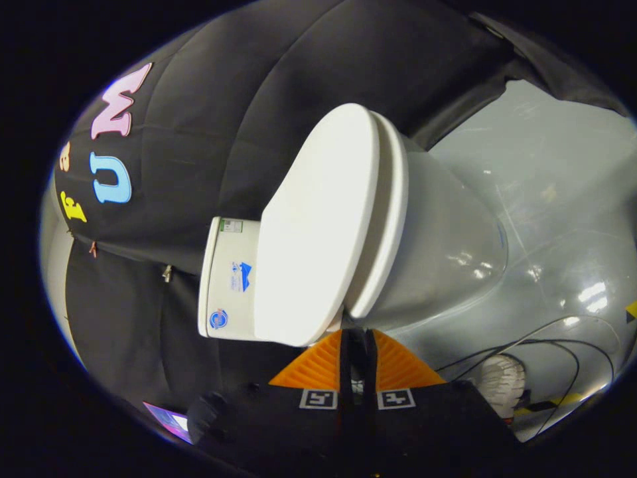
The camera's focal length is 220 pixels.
[request] How much more depth does the white ceramic cistern @ (228, 279) have than the surface at (485, 142)?
1) 0.18 m
2) 0.34 m
[reply] 1
[request] How far away from the viewer does the surface at (189, 256) sit?
1) 1.16 m
2) 0.58 m
[reply] 1
[request] Which one's nearer, the surface at (200, 133) or the surface at (235, 358)?
1) the surface at (200, 133)
2) the surface at (235, 358)
[reply] 1
